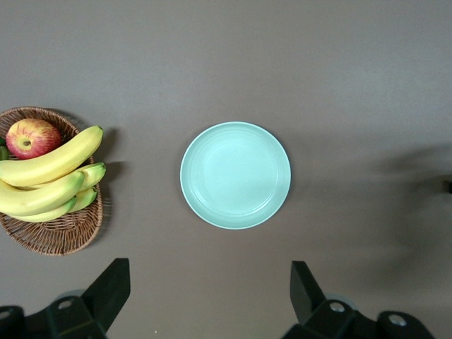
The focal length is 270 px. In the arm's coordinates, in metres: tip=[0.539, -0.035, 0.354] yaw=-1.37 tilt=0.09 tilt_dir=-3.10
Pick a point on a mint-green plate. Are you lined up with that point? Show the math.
Mint-green plate: pixel (234, 176)
Where the gripper would land: (225, 172)
Gap right in the picture ≈ 0.018 m
Gap up in the picture ≈ -0.007 m
Picture right, in the arm's axes = (cos(yaw), sin(yaw)) = (cos(-1.37), sin(-1.37)) = (0.199, -0.980)
Picture up, in the arm's axes = (-sin(yaw), cos(yaw)) = (0.980, 0.199)
Move = gap right * picture right + gap up * picture up = 0.018 * (0.199, -0.980) + (-0.007) * (0.980, 0.199) = (-0.003, -0.019) m
New position = tip + move = (0.539, -0.035) + (-0.003, -0.019) = (0.536, -0.054) m
Distance to move = sqrt((-0.003)^2 + (-0.019)^2) = 0.019 m
Lined up (within 0.02 m)? 0.019 < 0.02, so yes
